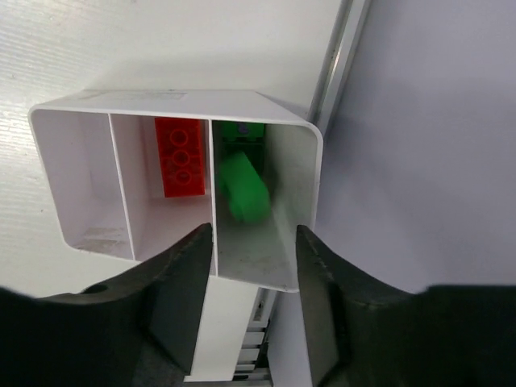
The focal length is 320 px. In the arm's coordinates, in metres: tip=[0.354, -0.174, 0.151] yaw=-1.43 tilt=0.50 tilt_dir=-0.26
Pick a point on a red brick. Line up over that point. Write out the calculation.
Red brick: at (177, 158)
Where the gripper would land: (234, 171)
Error right in the picture ≈ -0.040 m
Error up in the picture ≈ 0.003 m
Picture right, in the arm's axes = (cos(yaw), sin(yaw)) = (cos(-1.43), sin(-1.43)) = (0.140, -0.990)
Picture up, in the arm's axes = (-sin(yaw), cos(yaw)) = (0.990, 0.140)
Move = error right × picture right + error up × picture up = -0.040 × (0.140, -0.990) + 0.003 × (0.990, 0.140) = (-0.003, 0.040) m
New position = tip + move = (0.354, -0.174) + (-0.003, 0.040) = (0.351, -0.134) m
Distance to move = √((-0.003)² + 0.040²) = 0.040 m
Lined up before the move (within 0.02 m)? 0.040 ≥ 0.02, so no
